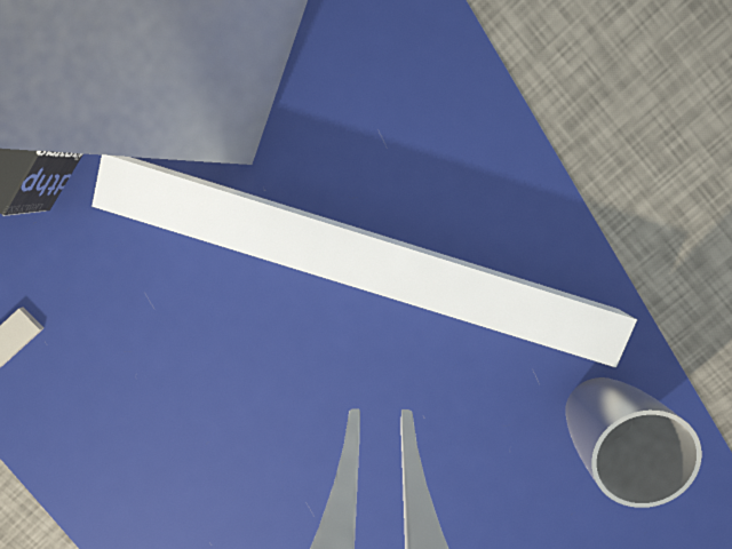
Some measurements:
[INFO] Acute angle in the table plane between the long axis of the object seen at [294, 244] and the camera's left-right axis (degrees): 17
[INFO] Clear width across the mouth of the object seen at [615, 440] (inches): 1.8
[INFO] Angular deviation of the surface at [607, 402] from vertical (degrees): 3
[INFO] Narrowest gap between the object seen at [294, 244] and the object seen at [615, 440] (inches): 0.4
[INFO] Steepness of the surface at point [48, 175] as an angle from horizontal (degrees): 90
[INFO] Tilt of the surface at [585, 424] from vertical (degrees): 3
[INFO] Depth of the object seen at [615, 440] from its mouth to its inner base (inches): 1.8
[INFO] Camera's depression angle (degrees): 78
